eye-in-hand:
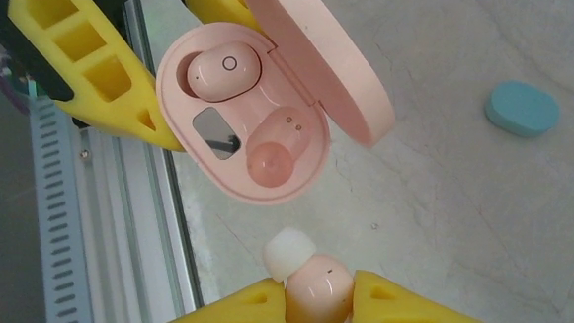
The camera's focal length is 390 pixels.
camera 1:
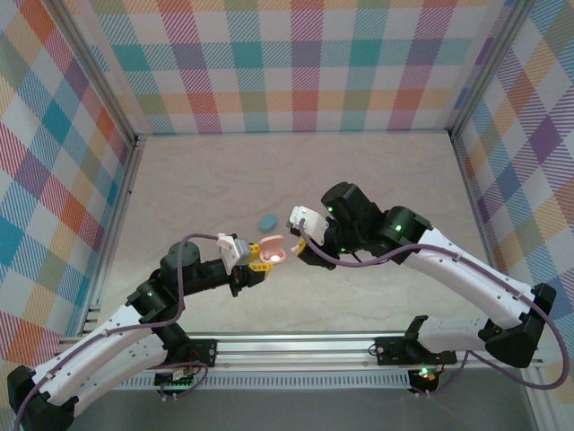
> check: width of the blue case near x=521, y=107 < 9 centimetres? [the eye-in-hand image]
yes
